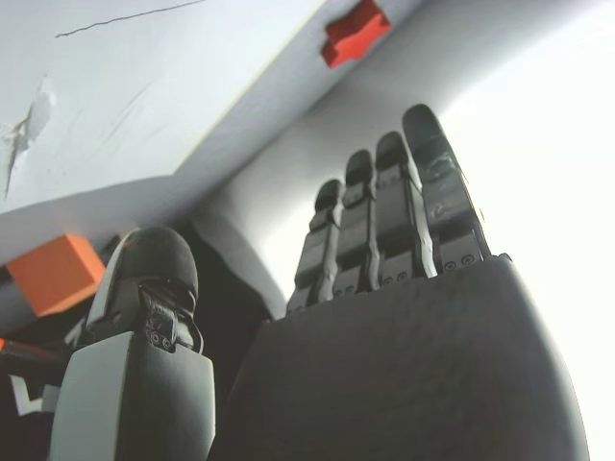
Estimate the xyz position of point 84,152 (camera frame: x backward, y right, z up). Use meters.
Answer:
(-0.197, -0.154, 0.059)

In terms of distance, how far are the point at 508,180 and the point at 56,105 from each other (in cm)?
38.1

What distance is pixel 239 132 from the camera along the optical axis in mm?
327

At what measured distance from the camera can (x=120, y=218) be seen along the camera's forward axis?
0.36 meters

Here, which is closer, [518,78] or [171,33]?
[171,33]

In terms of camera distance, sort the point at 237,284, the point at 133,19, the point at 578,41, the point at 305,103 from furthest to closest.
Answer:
1. the point at 237,284
2. the point at 305,103
3. the point at 578,41
4. the point at 133,19

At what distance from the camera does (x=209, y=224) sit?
55.3 centimetres

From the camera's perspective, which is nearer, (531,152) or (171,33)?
(171,33)

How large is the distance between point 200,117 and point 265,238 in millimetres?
250

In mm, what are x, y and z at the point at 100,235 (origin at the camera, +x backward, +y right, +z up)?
(-380, -276, 12)

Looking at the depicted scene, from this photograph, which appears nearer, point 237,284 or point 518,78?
point 518,78

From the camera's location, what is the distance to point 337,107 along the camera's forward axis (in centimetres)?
37.8

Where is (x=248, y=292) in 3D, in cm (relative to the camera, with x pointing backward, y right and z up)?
(-60.0, -15.3, -9.0)

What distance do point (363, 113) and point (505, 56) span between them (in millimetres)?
147

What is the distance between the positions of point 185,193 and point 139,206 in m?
0.07

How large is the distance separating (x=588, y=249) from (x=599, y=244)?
11 mm

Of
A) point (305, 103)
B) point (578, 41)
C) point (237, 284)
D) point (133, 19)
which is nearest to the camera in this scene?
point (133, 19)

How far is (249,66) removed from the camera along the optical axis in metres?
0.22

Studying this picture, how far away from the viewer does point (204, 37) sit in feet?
0.54

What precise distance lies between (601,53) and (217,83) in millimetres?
318

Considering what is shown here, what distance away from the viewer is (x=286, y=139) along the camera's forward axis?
0.42 metres

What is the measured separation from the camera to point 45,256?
12.10 inches

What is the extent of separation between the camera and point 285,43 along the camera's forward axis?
21.7 centimetres
